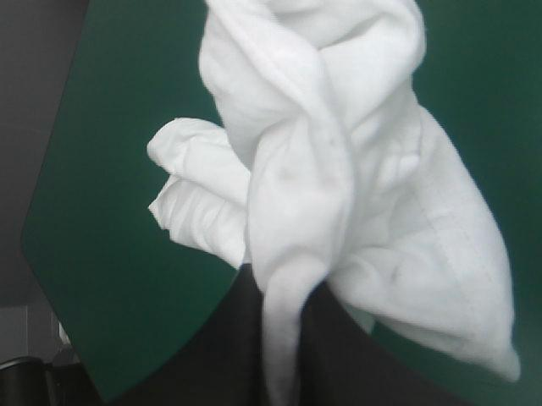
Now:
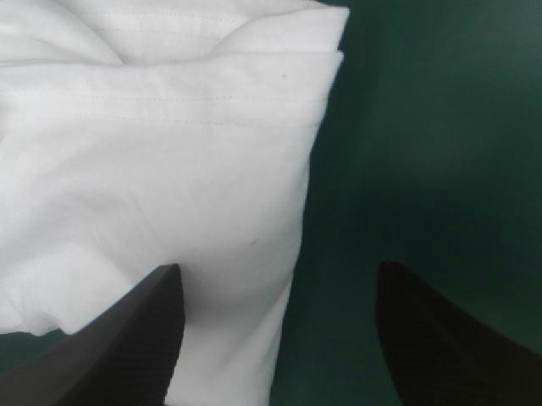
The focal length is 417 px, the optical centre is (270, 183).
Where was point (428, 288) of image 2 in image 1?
on the gripper
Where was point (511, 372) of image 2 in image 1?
on the gripper
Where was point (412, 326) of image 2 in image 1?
on the gripper
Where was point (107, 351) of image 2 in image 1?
on the gripper
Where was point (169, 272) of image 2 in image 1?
on the gripper
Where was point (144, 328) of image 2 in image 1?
on the gripper
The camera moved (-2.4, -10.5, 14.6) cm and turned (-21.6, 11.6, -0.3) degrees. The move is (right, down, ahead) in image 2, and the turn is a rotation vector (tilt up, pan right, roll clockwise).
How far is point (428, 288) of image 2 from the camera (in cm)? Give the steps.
Match in image 1: it moves with the camera, so can't triangulate
Estimated depth ≈ 10.0 cm
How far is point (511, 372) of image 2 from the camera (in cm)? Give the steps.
Match in image 1: it moves with the camera, so can't triangulate
Estimated depth ≈ 6.7 cm
